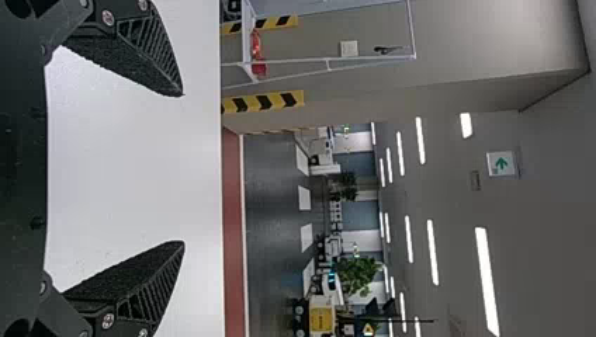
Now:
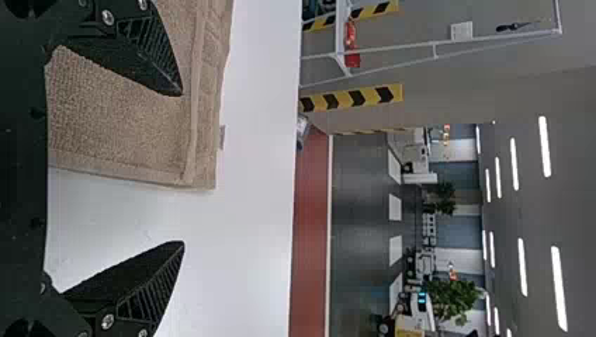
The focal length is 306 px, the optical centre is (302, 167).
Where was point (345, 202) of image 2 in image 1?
[258, 197]
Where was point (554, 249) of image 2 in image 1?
[429, 221]
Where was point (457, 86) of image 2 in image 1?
[347, 94]
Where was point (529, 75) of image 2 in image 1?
[398, 87]
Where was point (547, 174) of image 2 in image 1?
[422, 162]
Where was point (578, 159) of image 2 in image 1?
[441, 149]
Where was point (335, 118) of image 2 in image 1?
[244, 120]
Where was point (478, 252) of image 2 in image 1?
[377, 231]
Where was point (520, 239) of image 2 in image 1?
[407, 216]
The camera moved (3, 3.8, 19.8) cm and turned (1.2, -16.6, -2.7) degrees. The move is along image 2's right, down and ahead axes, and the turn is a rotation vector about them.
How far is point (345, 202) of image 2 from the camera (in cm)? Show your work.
Same point in image 1: (258, 197)
Lens distortion: small
Corrected for the turn = (258, 197) rotated by (-1.2, 16.6, 2.7) degrees = (346, 204)
Shift in y = 204 - 202 = 2 px, too small to triangulate
Estimated depth: about 350.8 cm
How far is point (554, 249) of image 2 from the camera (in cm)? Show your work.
Same point in image 1: (429, 221)
Lens distortion: small
Corrected for the turn = (429, 221) rotated by (-1.2, 16.6, 2.7) degrees = (548, 248)
Shift in x = 548 - 554 = -6 px, too small to triangulate
Estimated depth: about 486.5 cm
